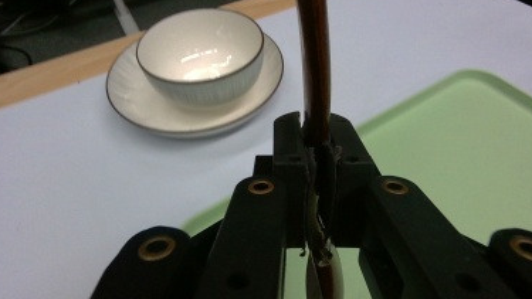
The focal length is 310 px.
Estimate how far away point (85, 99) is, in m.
0.33
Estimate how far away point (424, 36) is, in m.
0.41
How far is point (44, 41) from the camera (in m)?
1.47
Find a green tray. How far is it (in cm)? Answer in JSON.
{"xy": [471, 139], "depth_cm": 29.8}
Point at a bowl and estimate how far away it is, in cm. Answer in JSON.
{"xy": [200, 47], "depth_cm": 32.8}
